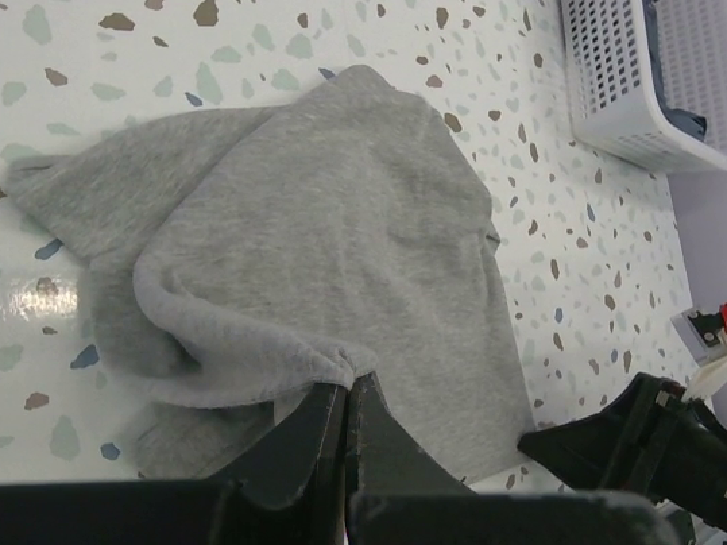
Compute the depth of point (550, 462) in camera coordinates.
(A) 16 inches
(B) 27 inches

A

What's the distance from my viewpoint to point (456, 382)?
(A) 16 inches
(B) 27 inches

A

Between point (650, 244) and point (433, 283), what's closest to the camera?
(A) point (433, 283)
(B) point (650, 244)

A

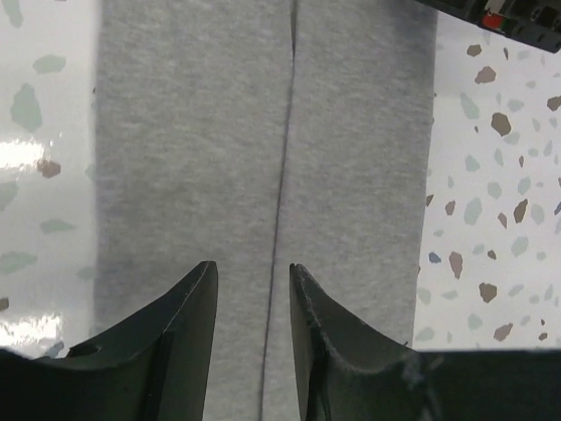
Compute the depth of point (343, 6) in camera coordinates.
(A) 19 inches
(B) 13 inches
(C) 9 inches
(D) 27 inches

C

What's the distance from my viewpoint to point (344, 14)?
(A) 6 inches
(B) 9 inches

B

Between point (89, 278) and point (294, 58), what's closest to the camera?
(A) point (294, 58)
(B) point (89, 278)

B

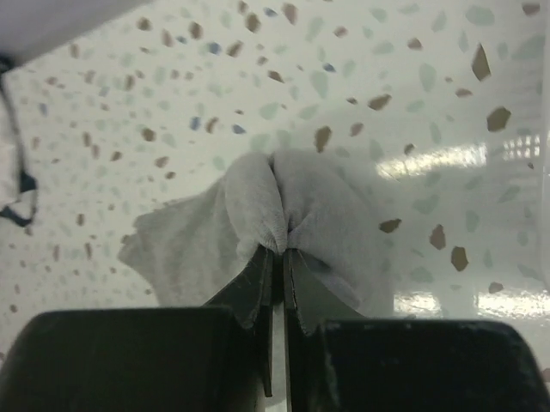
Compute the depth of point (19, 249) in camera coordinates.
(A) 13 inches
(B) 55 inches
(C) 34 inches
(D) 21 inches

D

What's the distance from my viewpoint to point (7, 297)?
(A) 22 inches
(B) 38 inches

A

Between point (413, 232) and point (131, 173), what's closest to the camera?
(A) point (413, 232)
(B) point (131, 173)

A

